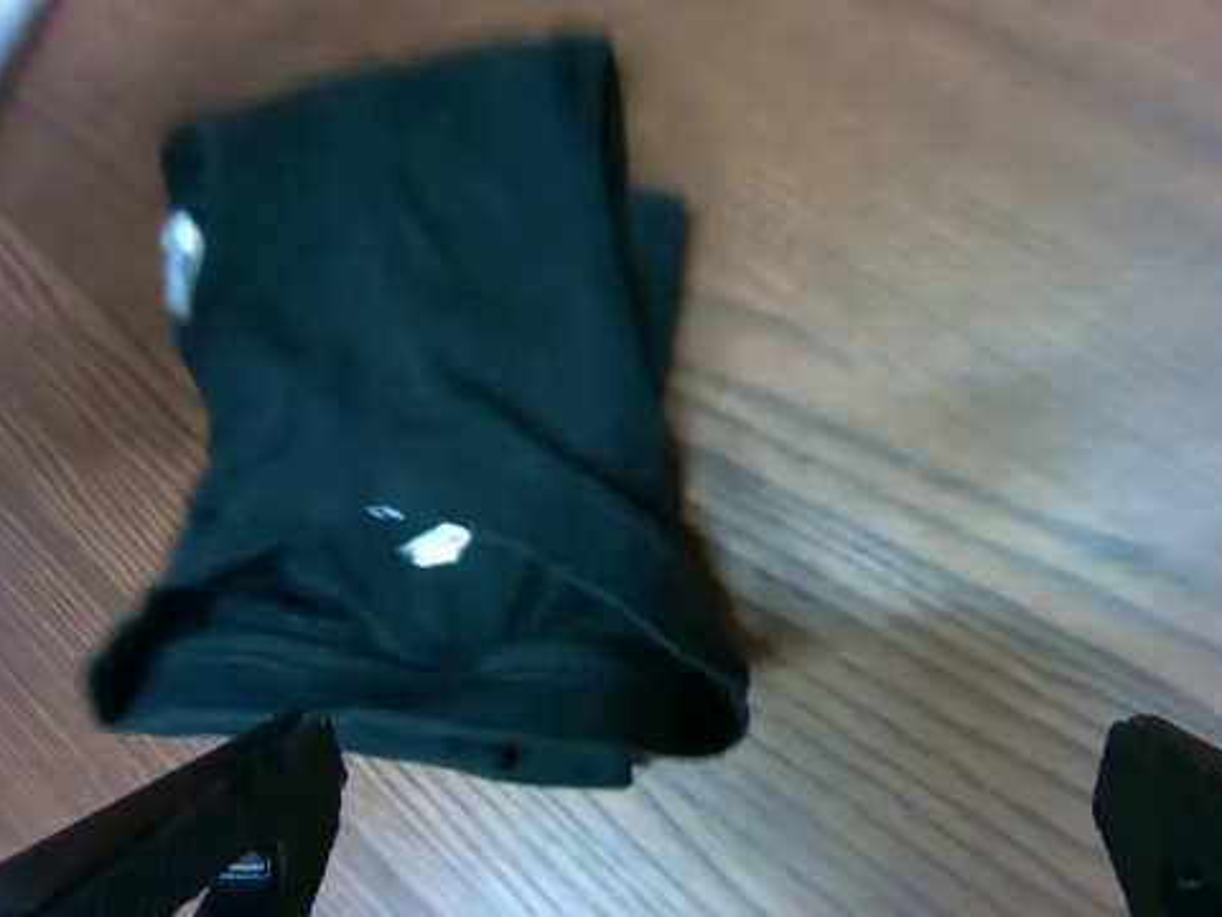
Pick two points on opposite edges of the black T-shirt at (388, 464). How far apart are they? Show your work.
Real size ≈ 18.2 cm
Edges: (337, 82), (428, 759)
Size in pixels = √((428 - 337)² + (759 - 82)²) = 683 px
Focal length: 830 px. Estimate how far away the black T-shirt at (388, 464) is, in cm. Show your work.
Depth = focal length × real size / size in pixels = 830 × 18.2 / 683 = 22.1 cm
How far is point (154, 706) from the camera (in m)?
0.21
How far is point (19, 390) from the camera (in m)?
0.29
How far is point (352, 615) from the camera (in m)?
0.21
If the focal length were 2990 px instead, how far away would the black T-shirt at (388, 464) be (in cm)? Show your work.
Depth = focal length × real size / size in pixels = 2990 × 18.2 / 683 = 79.7 cm
